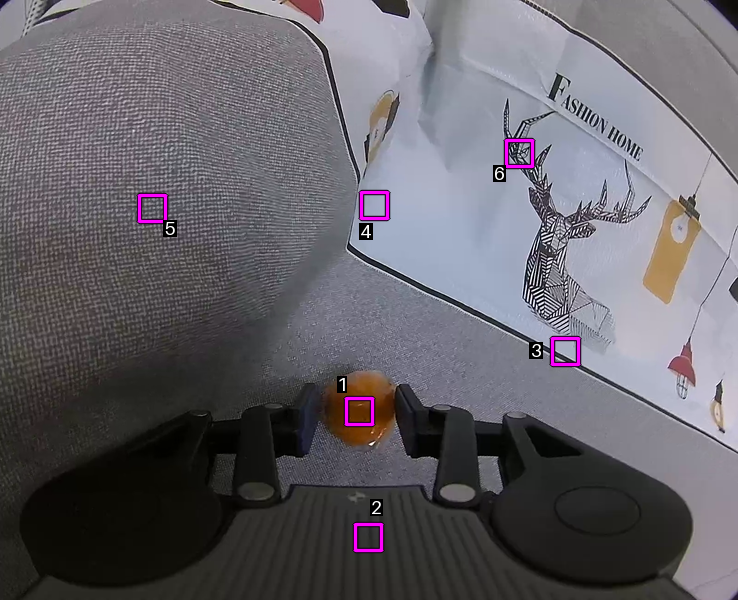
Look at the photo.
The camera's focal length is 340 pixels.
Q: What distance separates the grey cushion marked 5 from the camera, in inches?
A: 2.8 inches.
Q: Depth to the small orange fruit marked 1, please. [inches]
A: 5.8 inches.
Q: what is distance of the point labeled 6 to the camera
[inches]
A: 10.8 inches.
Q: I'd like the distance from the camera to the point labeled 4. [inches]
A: 9.9 inches.
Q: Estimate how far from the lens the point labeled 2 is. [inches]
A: 1.9 inches.
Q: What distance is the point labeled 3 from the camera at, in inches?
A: 9.9 inches.
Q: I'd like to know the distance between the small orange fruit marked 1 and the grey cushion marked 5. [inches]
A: 4.6 inches.
